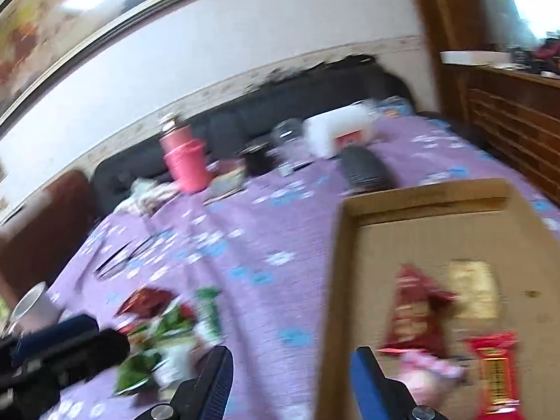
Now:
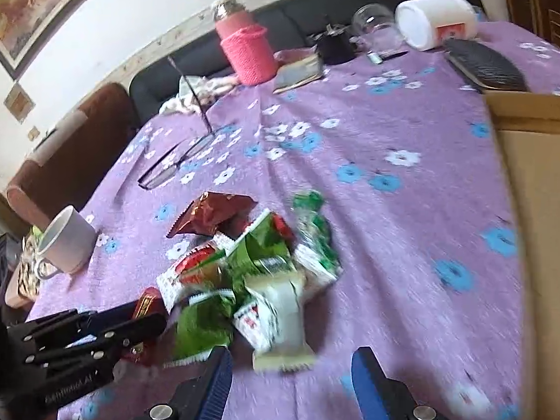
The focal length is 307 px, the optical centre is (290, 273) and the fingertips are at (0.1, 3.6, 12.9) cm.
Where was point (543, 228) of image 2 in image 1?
[368, 298]
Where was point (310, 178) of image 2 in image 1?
[213, 276]
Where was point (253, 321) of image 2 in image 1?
[165, 370]
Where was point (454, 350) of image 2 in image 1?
[286, 384]
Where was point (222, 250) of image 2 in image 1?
[148, 325]
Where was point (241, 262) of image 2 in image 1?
[159, 332]
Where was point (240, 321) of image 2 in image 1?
[157, 370]
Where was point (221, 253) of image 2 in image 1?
[146, 326]
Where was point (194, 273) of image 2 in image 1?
[130, 339]
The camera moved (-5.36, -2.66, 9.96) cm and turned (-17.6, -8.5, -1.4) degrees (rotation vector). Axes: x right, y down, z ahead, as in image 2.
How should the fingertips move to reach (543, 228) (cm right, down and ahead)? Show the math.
Match in image 1: (368, 298)
Lens distortion: too large to triangulate
Depth ≈ 14.6 cm
Right of the camera ≈ 16.3 cm
Down from the camera ≈ -2.9 cm
From the fingertips = (right, down, depth) − fingertips = (16.3, -2.9, 14.6) − (0.1, 3.6, 12.9) = (16.2, -6.5, 1.7) cm
Would the fingertips close on that exact spot? no
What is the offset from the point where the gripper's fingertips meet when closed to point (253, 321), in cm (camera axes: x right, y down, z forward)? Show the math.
Match in image 1: (165, 370)
Lens distortion: too large to triangulate
Depth ≈ 18.5 cm
Right of the camera = (x − centre x) × depth ÷ focal length = (253 − 290) × 18.5 ÷ 307 = -2.2 cm
Down from the camera = (y − centre y) × depth ÷ focal length = (321 − 273) × 18.5 ÷ 307 = 2.9 cm
From the fingertips = (right, down, depth) − fingertips = (-2.2, 2.9, 18.5) − (0.1, 3.6, 12.9) = (-2.3, -0.7, 5.6) cm
Would the fingertips close on that exact spot? no
